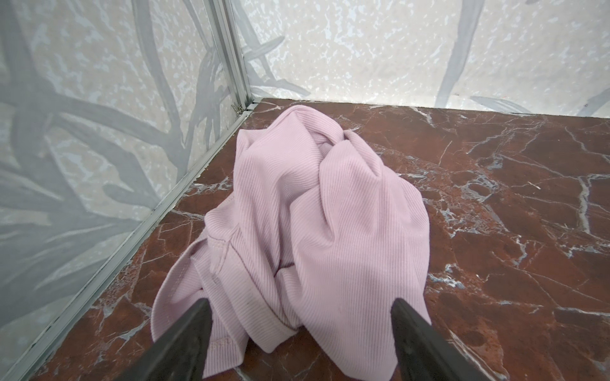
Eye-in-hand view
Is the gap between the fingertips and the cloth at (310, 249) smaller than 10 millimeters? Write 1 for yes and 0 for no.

0

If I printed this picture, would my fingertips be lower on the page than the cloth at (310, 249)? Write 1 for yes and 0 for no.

1

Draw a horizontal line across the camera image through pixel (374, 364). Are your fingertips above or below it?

above

